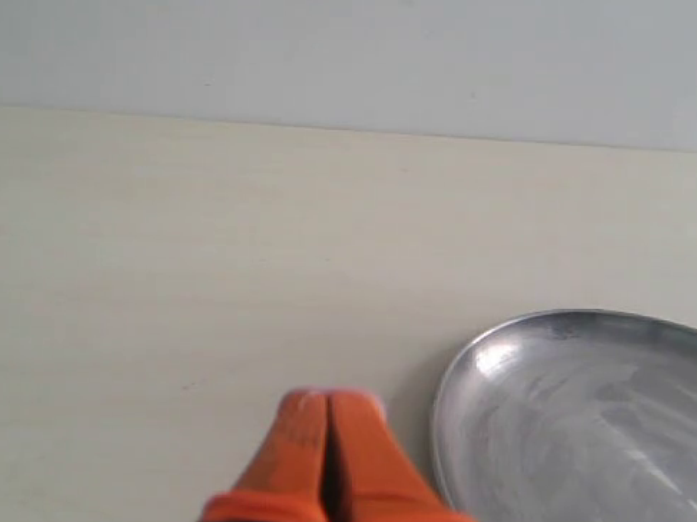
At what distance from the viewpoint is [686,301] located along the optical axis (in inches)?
19.71

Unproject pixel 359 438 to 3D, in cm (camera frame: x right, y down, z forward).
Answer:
(0.2, 2.5, 9.9)

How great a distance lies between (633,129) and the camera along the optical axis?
0.71 metres

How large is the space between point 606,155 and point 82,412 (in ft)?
1.82

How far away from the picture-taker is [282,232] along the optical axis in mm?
513

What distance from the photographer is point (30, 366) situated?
0.37 m

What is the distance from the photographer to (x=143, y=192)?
535 mm

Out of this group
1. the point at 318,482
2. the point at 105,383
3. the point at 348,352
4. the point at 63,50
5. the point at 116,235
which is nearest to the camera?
the point at 318,482

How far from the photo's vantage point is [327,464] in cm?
9.9

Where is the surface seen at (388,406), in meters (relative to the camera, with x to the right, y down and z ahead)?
(0.021, 0.078, 0.378)

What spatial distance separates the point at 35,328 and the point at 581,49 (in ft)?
1.73

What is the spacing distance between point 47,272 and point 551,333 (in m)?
0.32

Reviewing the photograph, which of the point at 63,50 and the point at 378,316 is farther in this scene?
the point at 63,50

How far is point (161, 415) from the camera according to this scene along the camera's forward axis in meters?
0.35

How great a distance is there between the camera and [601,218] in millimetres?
591

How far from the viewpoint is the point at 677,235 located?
583 millimetres

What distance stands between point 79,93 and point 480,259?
39.1 centimetres

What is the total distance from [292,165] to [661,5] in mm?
360

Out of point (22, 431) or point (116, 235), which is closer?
point (22, 431)

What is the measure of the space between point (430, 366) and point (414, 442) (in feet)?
0.20

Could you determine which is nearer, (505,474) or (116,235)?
(505,474)

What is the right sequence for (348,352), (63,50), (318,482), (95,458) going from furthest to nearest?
(63,50), (348,352), (95,458), (318,482)

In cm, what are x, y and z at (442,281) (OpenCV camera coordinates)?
(6.5, 1.4, 48.6)
